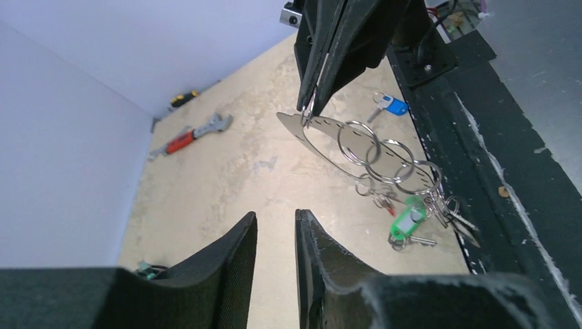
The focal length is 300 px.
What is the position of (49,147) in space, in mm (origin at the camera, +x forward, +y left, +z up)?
(686, 579, 46)

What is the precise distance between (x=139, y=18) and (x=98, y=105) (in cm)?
28.7

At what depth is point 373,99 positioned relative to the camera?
0.474 meters

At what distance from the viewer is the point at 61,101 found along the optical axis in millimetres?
746

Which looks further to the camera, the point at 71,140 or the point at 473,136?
the point at 71,140

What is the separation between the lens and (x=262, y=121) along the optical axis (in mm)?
614

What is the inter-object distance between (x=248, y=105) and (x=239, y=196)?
0.233 metres

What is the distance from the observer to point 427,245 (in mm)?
332

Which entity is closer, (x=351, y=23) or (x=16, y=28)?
(x=351, y=23)

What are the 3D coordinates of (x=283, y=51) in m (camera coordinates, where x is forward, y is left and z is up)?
(0.697, 0.028, 0.275)

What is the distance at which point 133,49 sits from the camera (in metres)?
0.779

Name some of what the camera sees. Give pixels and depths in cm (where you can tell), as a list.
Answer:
- keys [412,219]: 35.2 cm
- keyring [357,147]

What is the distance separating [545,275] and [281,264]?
30.0 cm

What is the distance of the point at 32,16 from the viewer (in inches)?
27.35

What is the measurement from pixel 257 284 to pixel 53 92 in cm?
73.1

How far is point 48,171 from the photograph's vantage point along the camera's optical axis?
2.190 ft

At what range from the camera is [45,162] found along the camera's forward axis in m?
0.668

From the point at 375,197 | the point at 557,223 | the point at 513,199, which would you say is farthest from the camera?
the point at 375,197
